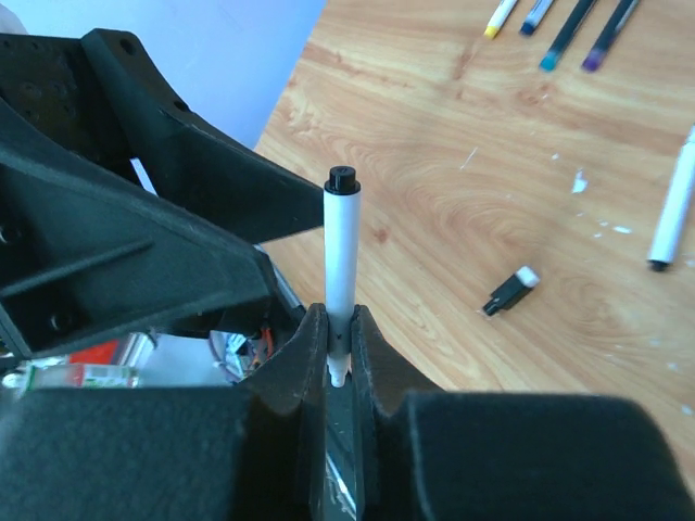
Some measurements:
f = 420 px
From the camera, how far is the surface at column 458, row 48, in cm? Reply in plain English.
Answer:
The depth of the surface at column 458, row 48 is 38.2 cm.
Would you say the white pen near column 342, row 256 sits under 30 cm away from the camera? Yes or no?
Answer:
Yes.
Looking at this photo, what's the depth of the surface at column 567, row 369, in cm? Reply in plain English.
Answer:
Relative to the camera, the surface at column 567, row 369 sits at a depth of 25.1 cm.
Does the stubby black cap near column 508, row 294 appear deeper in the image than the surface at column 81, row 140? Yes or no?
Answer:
Yes.
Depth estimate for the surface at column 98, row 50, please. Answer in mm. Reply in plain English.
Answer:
In this image, the depth of the surface at column 98, row 50 is roughly 162 mm.
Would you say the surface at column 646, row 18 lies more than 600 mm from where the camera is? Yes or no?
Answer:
No.
